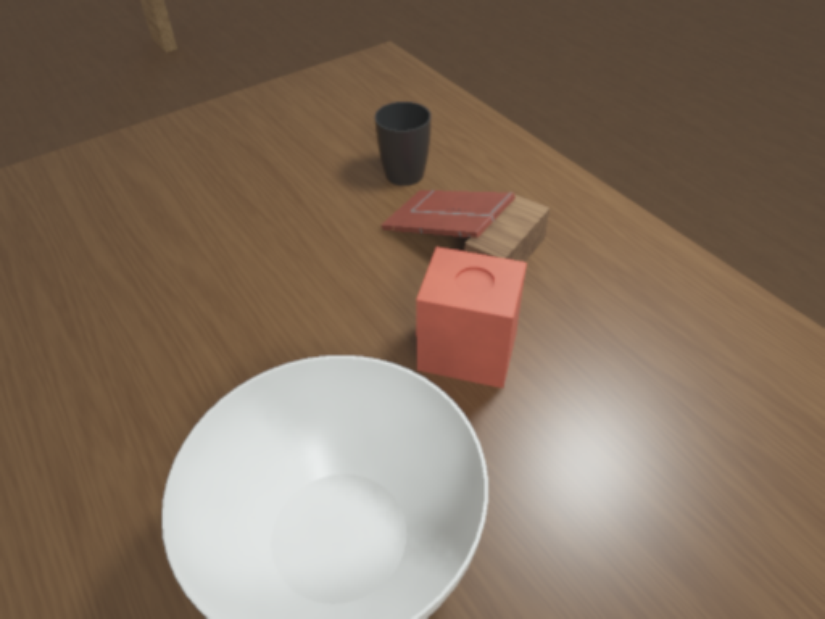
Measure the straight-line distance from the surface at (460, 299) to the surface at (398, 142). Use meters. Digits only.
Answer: 0.238
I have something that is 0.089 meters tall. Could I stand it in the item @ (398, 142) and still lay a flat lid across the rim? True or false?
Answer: false
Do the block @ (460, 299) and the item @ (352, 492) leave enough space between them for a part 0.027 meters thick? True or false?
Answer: true
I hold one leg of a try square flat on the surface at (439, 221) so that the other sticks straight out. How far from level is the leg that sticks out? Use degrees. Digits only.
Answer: 68
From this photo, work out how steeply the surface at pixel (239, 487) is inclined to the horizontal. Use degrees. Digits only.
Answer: 46
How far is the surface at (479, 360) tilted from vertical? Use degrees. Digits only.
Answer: 0
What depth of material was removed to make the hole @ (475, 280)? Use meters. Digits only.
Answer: 0.003
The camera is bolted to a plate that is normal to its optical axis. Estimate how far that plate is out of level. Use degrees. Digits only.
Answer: 43
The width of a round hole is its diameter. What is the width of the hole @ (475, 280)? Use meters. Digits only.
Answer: 0.028
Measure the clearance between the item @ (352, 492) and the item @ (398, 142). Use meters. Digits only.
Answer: 0.280
